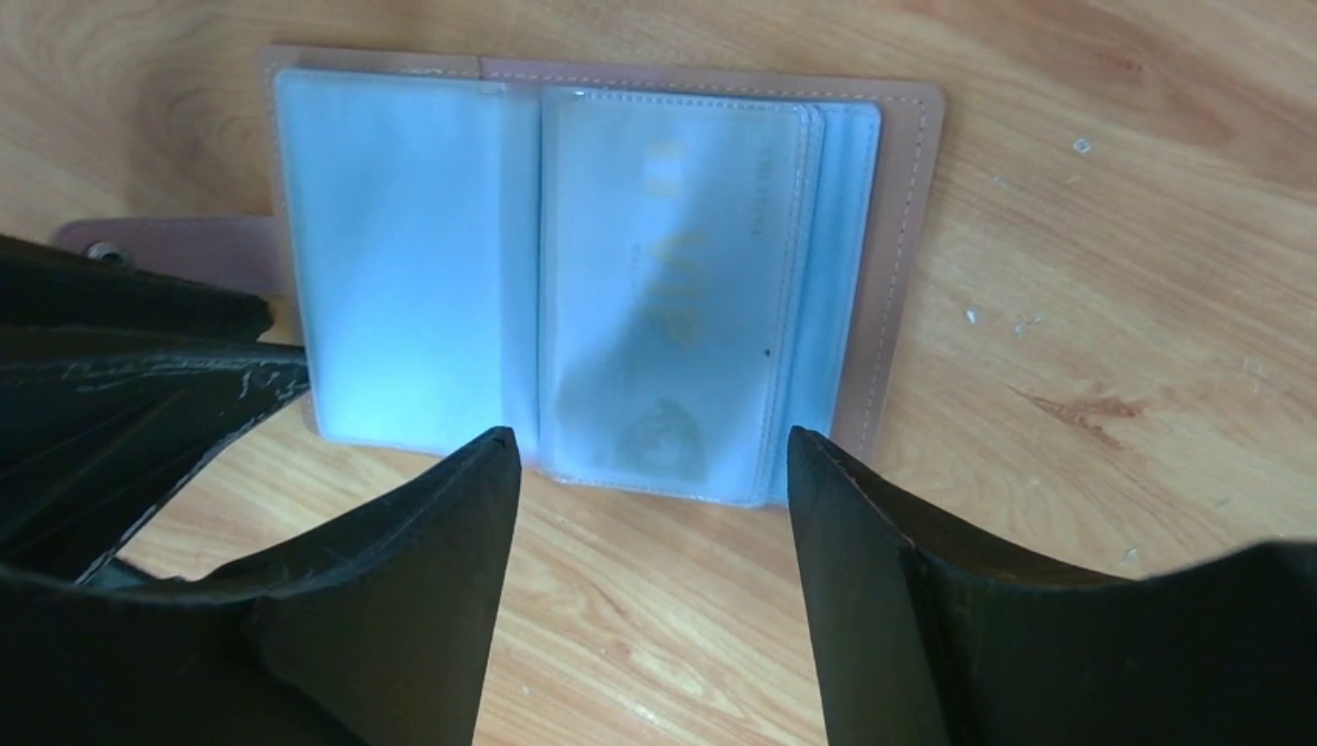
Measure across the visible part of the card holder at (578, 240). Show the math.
Real size: about 13.9 cm
Edge pixels: (289, 251), (853, 306)
Apparent size = sqrt((853 - 289)^2 + (306 - 251)^2) = 567 px
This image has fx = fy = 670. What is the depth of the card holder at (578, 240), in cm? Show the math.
Distance from the camera = focal length * real size / apparent size = 670 * 13.9 / 567 = 16.4 cm
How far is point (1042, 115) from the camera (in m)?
0.14
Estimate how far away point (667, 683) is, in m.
0.21
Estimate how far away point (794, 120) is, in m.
0.14
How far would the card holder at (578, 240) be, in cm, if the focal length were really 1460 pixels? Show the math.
Distance from the camera = focal length * real size / apparent size = 1460 * 13.9 / 567 = 35.8 cm
